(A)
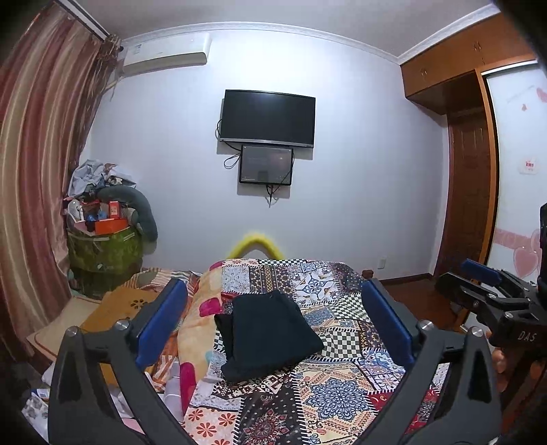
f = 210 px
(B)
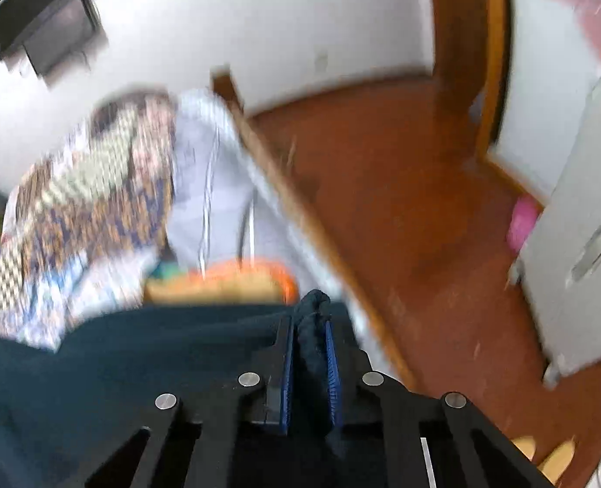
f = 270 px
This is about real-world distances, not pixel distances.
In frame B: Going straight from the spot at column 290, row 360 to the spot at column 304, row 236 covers 0.20 m.
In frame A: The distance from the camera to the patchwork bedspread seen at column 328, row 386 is 0.34 m.
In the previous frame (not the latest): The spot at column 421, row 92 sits 1.43 m from the camera.
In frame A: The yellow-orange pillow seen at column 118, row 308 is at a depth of 0.62 m.
